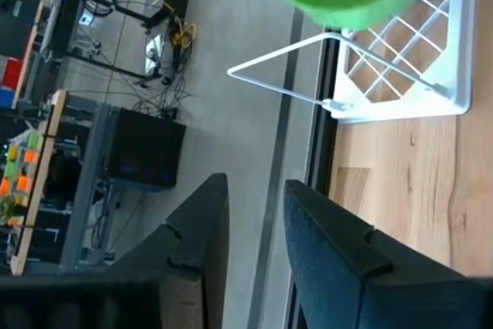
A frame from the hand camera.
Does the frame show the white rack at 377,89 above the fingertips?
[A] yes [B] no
A
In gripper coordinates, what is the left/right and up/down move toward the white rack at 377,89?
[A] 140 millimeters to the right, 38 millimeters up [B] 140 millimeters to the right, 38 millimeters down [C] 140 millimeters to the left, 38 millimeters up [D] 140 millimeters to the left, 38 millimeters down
B
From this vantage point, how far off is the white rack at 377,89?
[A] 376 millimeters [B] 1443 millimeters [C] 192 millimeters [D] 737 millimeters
A
